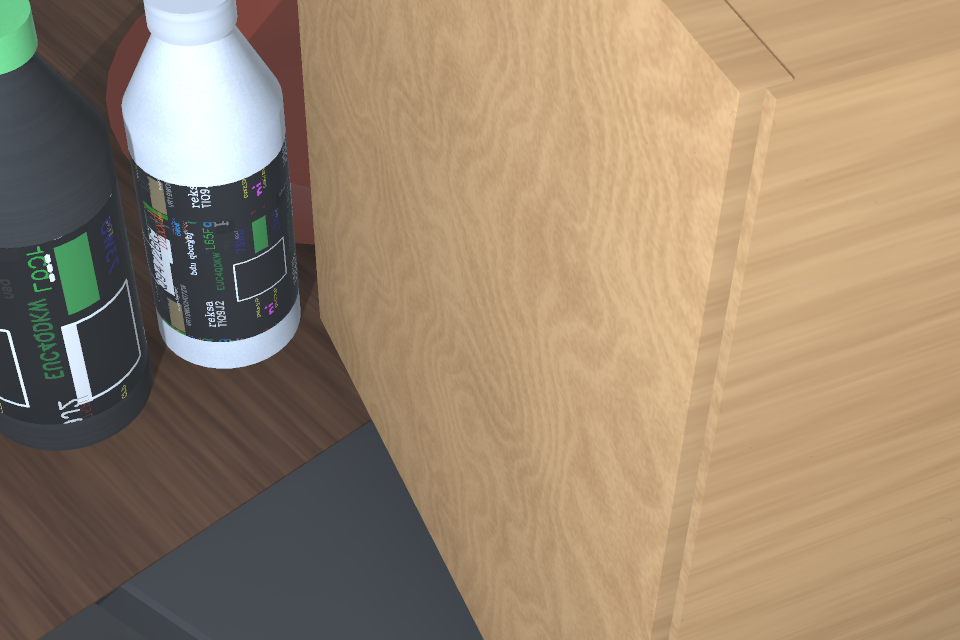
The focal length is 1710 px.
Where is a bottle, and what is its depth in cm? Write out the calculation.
Position in the image: (212, 186)
Endpoints: (135, 189), (289, 174)
Apparent span = √((289 - 135)² + (189 - 174)²) = 155 px
Real span ≈ 5.4 cm
Depth = focal length · real span / apparent span = 1710 · 5.4 / 155 = 59.6 cm
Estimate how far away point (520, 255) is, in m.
0.425
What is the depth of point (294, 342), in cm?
66.4
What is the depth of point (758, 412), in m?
0.359
